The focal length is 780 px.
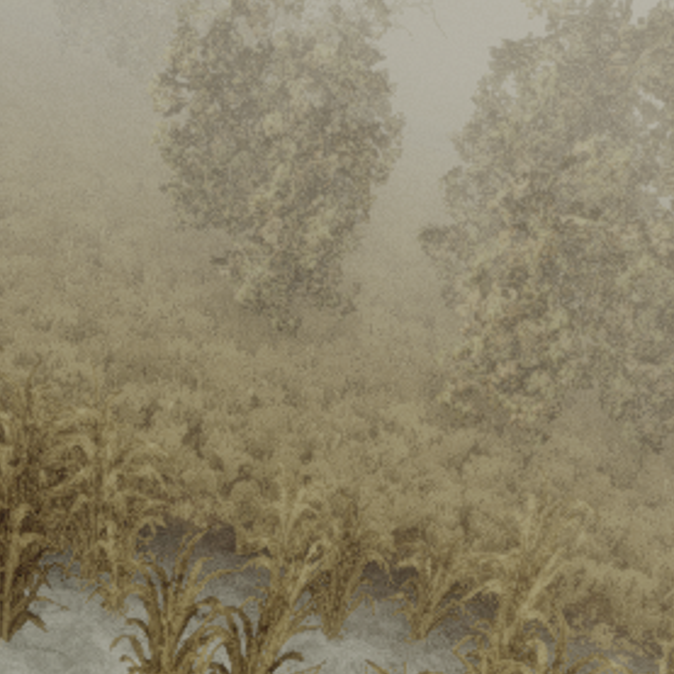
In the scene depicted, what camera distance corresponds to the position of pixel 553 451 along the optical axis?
1048 cm

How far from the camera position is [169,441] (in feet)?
28.2

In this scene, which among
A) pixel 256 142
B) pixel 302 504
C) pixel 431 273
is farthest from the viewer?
pixel 431 273

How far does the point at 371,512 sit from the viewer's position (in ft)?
27.6

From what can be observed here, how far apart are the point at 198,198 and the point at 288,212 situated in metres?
2.33

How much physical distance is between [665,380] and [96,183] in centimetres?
1255

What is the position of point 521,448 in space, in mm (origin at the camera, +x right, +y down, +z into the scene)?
(2504, 1489, 10162)

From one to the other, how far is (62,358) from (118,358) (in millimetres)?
673

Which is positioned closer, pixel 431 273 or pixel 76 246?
pixel 76 246

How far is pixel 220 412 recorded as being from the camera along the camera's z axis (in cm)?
965

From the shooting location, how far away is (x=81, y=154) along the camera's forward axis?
1905 centimetres

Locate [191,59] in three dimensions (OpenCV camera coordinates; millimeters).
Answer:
(-2078, -4118, 11905)

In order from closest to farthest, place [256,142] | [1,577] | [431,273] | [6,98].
[1,577], [256,142], [431,273], [6,98]

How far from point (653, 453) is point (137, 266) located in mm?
8930

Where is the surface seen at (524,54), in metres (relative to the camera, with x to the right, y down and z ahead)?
(2.94, -4.38, 11.73)

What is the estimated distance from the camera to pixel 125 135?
22.1 meters

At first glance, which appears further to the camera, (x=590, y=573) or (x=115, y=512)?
(x=590, y=573)

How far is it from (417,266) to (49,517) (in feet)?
36.3

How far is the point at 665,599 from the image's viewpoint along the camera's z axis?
25.1 feet

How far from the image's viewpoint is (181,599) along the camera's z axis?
615cm

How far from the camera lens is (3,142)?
63.0 ft

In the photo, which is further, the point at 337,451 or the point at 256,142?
the point at 256,142

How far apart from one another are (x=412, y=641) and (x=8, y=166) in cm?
1330
